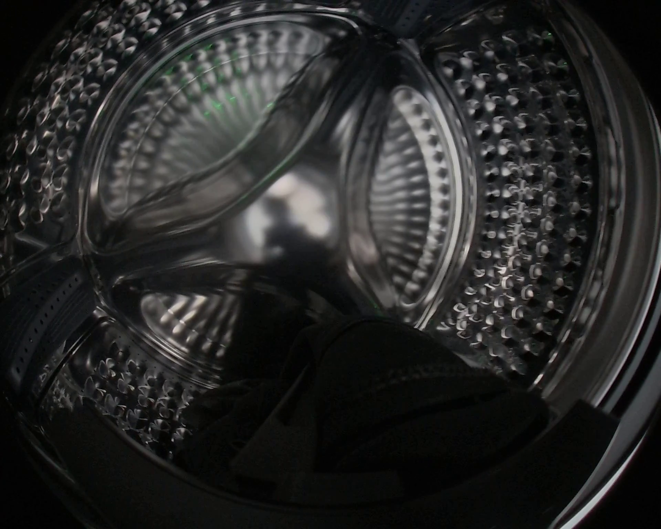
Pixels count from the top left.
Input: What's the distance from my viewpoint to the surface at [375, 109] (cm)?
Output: 13.1 cm
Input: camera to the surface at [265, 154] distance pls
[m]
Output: 0.111 m
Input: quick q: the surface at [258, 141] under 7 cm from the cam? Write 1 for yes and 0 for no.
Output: 0
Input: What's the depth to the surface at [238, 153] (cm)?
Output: 10.6 cm
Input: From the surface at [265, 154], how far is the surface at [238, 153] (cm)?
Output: 2.0 cm
